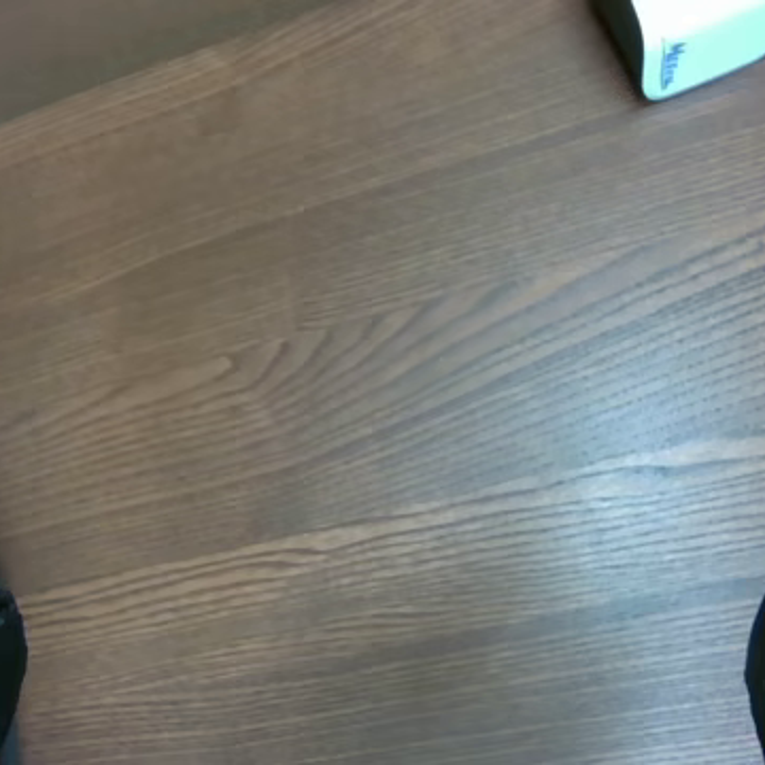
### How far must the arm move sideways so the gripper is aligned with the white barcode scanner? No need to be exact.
The horizontal offset in the image from the tool tip to the white barcode scanner is 18 centimetres to the right.

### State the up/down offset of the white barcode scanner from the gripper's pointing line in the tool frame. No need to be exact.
In the gripper's own frame, the white barcode scanner's up/down displacement from the approach line is 8 centimetres up.

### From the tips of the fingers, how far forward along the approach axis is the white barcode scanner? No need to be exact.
Only counting the approach direction, the white barcode scanner is forward of the fingertip plane by 37 centimetres.

